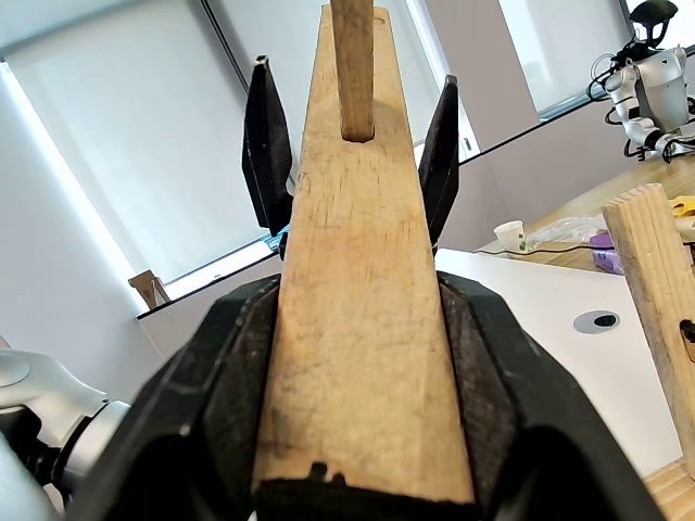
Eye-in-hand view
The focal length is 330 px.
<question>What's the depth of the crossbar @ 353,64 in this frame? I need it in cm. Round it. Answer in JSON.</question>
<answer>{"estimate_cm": 11}</answer>
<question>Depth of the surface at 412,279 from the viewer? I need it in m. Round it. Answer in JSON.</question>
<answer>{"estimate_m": 0.09}</answer>
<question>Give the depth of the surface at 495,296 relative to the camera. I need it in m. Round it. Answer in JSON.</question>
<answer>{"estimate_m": 0.07}</answer>
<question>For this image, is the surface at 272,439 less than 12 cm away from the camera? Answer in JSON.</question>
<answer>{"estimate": true}</answer>
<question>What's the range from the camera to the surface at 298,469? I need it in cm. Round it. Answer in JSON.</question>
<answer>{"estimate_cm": 6}</answer>
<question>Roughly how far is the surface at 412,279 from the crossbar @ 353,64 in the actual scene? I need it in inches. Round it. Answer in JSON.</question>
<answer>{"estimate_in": 3}</answer>
